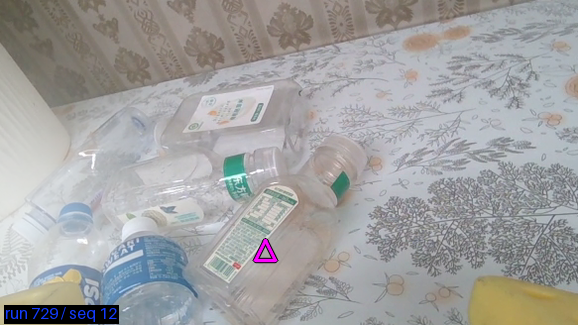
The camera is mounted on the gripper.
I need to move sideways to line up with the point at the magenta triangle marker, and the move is 0.5 centimetres to the left.
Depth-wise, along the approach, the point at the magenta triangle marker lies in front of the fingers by 12.6 centimetres.
